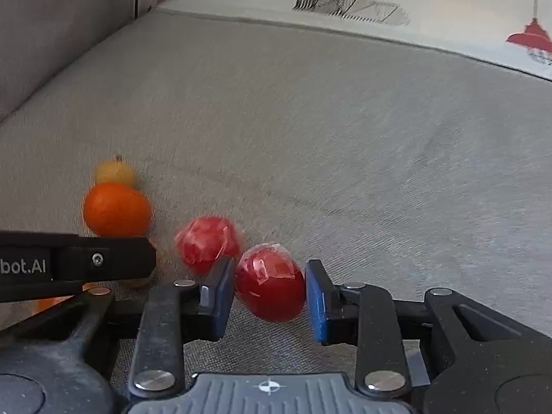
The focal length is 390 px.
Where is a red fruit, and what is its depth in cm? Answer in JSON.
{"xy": [269, 281], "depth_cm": 13.2}
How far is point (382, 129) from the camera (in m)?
0.264
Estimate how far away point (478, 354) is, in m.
0.058
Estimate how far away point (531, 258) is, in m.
0.187
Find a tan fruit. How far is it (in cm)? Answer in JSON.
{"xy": [116, 170], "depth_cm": 22.0}
